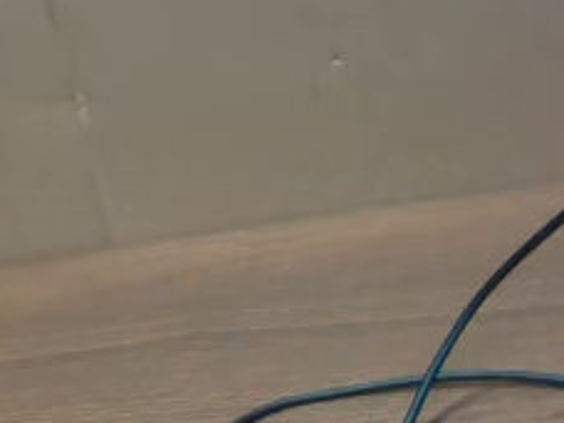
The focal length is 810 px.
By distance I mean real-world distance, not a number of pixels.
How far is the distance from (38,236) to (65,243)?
0.02 metres

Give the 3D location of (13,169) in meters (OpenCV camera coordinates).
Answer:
(-0.215, -0.035, 0.624)

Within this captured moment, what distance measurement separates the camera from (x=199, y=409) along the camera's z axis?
1.397ft

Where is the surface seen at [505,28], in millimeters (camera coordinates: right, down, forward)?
(145, -121, 588)

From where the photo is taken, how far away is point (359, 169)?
24.57 inches

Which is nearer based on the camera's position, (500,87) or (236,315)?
(236,315)

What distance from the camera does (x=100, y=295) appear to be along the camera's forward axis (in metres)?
0.57

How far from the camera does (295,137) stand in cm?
61.6

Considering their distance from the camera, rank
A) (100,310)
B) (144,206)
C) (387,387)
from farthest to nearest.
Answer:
1. (144,206)
2. (100,310)
3. (387,387)

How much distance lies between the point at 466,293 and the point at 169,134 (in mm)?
248

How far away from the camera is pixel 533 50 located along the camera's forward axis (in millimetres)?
593

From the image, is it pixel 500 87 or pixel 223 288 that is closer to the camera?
pixel 223 288

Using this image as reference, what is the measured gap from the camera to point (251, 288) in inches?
21.37

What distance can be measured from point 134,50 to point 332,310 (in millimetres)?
243

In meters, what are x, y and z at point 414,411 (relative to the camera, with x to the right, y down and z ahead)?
(0.060, 0.094, 0.385)

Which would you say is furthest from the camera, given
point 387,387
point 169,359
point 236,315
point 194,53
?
point 194,53

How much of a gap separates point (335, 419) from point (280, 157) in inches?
10.25

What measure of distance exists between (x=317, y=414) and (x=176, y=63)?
0.30 m

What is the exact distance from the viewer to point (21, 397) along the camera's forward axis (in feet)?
1.51

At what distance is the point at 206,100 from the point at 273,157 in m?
0.07

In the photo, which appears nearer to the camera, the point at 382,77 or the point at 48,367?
the point at 48,367

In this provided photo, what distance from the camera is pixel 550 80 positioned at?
601mm

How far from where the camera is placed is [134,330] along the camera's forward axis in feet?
1.69
